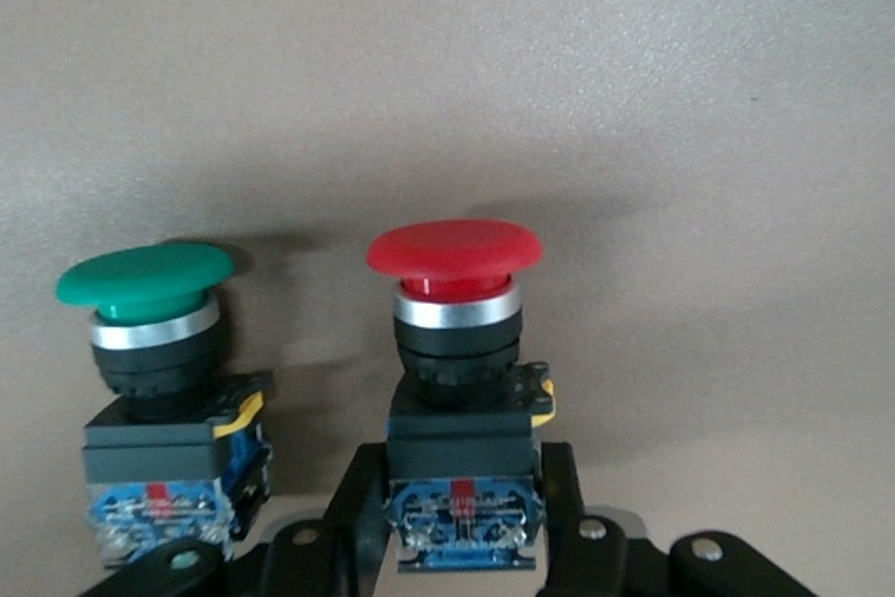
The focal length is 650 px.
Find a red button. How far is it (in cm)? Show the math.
Location: (460, 259)
Opposite edges: (367, 260), (537, 260)
Size in pixels = 537 - 367 = 170 px
True size ~ 3.8 cm
Distance = focal length * true size / size in pixels = 650 * 3.8 / 170 = 14.5 cm
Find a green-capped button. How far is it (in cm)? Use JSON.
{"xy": [146, 284], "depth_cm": 15.0}
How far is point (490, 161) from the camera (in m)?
0.17
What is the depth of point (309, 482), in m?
0.19
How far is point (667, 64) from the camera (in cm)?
16.7
